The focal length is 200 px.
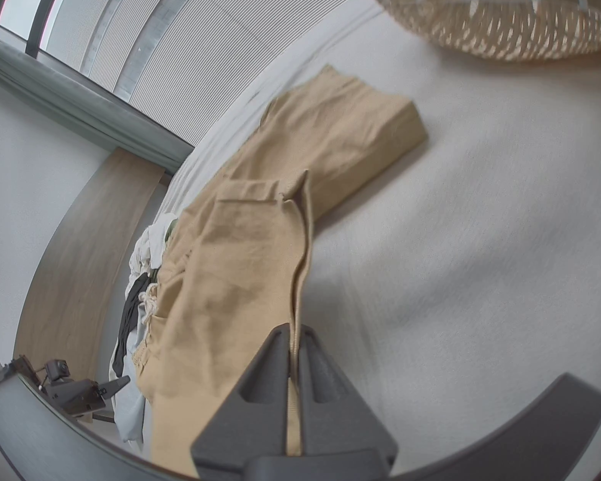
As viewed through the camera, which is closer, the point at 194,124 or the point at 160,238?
the point at 160,238

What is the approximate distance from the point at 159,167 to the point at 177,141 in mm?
249

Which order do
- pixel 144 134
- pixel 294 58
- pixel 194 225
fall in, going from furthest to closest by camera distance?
pixel 144 134, pixel 294 58, pixel 194 225

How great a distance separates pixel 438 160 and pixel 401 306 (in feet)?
0.259

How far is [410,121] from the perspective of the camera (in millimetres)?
92

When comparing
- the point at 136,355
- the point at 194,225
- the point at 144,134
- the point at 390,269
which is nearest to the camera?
the point at 390,269

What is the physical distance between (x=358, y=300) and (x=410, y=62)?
0.681ft

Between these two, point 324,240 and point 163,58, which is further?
point 163,58

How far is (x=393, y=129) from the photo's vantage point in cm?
9.6

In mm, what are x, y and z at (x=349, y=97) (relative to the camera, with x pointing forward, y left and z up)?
(155, -47, 133)

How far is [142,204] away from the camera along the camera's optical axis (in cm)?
95.7

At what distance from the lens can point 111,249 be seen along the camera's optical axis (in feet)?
2.439

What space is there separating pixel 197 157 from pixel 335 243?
0.883 metres

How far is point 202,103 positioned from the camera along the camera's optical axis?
3.039 feet

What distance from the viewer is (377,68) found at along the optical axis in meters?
0.157

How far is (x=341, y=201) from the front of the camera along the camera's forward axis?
0.418ft

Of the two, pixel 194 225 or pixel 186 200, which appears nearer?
pixel 194 225

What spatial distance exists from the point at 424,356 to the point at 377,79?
0.731ft

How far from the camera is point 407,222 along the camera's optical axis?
9.4 cm

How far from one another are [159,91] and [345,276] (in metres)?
1.439

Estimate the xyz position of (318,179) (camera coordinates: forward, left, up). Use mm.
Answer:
(118, -11, 37)

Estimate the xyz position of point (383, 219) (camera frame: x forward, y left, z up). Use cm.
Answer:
(10.5, -4.6, 1.1)

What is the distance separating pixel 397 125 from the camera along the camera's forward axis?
0.095 meters
